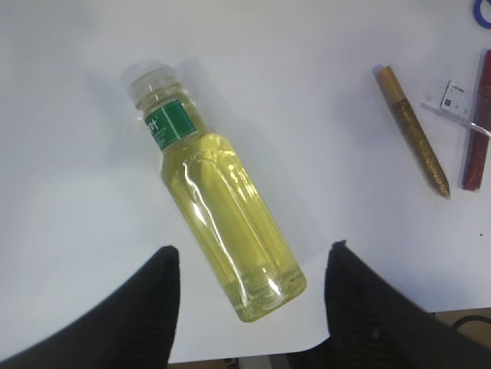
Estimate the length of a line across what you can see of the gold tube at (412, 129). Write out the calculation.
True size ~ 12.7 cm
Edges: (382, 69), (446, 197)
Apparent size = sqrt((446 - 382)**2 + (197 - 69)**2) = 143 px
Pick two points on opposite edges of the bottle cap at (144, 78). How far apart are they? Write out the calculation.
True size ~ 4.1 cm
Edges: (127, 89), (168, 65)
Apparent size = sqrt((168 - 127)**2 + (89 - 65)**2) = 48 px
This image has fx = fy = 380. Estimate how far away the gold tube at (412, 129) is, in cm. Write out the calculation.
Depth = focal length * true size / apparent size = 380 * 12.7 / 143 = 33.7 cm
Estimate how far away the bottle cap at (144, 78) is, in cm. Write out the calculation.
Depth = focal length * true size / apparent size = 380 * 4.1 / 48 = 32.5 cm
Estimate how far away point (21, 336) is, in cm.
32.2
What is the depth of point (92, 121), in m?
0.328
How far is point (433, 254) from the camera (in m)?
0.348
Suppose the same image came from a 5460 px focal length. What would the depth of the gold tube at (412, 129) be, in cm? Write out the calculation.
Depth = focal length * true size / apparent size = 5460 * 12.7 / 143 = 484.9 cm
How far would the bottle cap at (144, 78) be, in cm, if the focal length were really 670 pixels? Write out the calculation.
Depth = focal length * true size / apparent size = 670 * 4.1 / 48 = 57.2 cm
